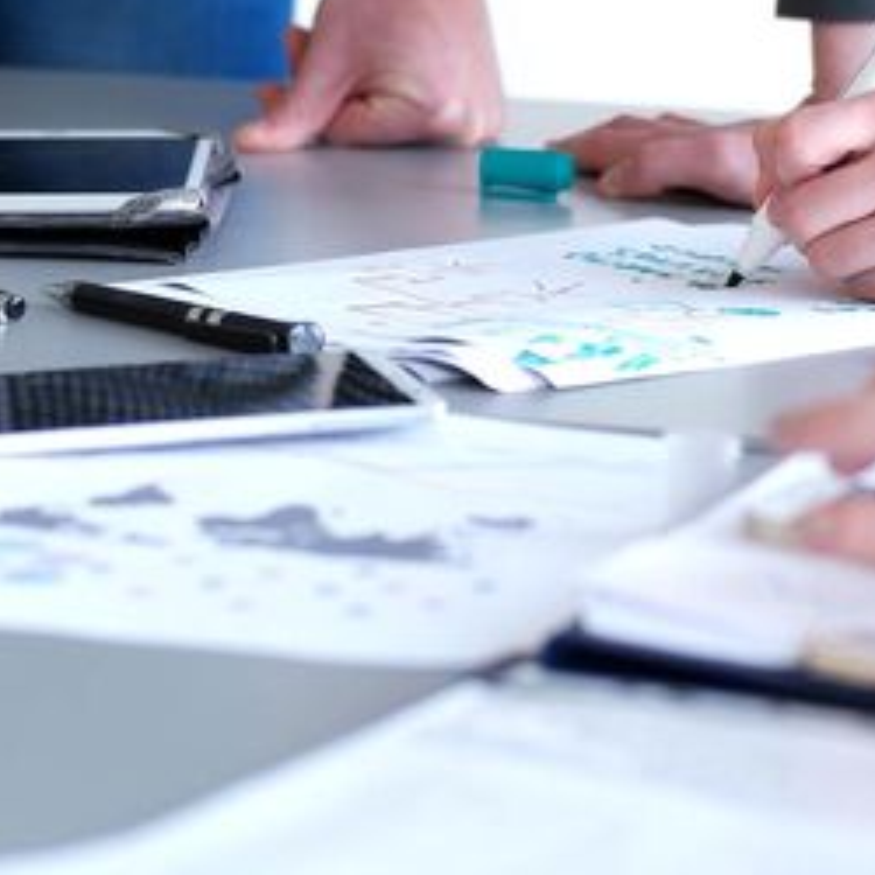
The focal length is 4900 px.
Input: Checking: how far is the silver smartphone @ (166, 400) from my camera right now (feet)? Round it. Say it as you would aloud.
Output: four feet
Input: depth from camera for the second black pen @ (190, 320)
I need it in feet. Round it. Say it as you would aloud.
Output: five feet
